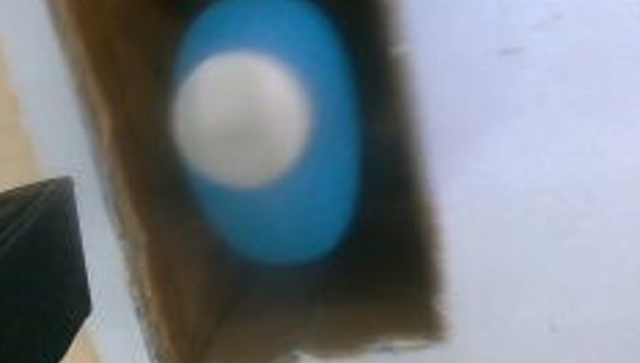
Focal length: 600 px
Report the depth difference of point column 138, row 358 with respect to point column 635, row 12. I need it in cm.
About 7.2 centimeters

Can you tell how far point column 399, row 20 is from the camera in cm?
About 31.7 centimeters

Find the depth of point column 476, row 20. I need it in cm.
About 31.3 centimeters

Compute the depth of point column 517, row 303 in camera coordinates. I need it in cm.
About 34.2 centimeters

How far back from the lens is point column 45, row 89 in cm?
About 35.5 centimeters

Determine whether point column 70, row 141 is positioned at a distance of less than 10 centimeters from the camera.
No

